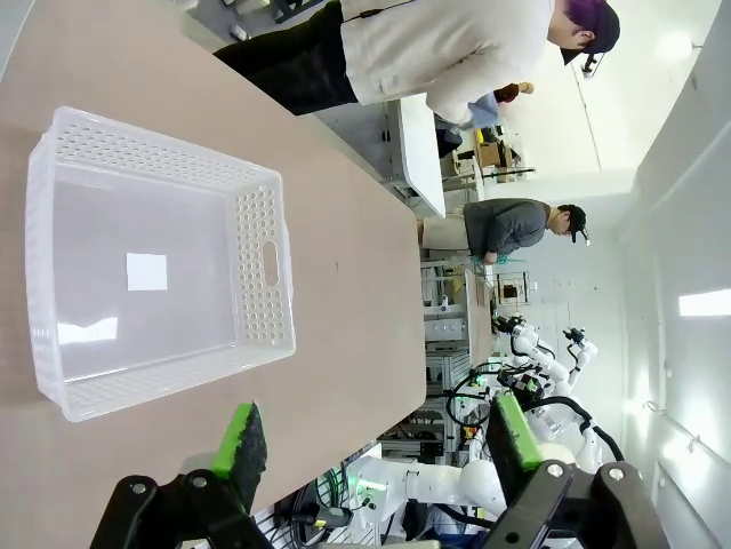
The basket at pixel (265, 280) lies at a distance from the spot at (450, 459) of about 2.37 metres.
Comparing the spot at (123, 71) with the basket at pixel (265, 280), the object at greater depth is the basket at pixel (265, 280).
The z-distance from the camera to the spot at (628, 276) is 4.16 metres.
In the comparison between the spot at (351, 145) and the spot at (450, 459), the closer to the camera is the spot at (450, 459).
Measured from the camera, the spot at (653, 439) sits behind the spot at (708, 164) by 0.90 metres.
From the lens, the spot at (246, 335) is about 0.48 metres away.
